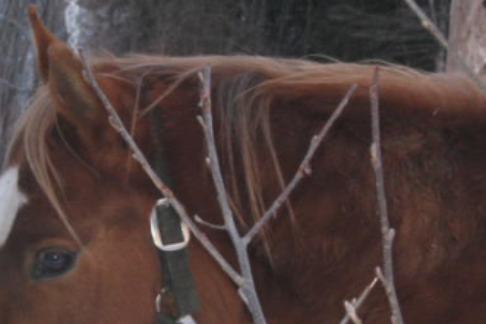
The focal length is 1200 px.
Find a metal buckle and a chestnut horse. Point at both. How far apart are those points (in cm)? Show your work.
Metal buckle: pixel (158, 235), depth ~ 133.2 cm
Chestnut horse: pixel (303, 264), depth ~ 133.7 cm
Difference in the image plane ~ 16.5 cm
Depth difference = 133.7 - 133.2 = 0.5 cm
Distance = sqrt(difference in the image plane**2 + depth difference**2) = sqrt(16.5**2 + 0.5**2) = 16.5 cm
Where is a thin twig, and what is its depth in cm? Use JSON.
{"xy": [249, 301], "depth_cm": 100.3}
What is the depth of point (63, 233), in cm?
135.3
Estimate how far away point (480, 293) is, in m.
1.277
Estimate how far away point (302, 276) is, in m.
1.342
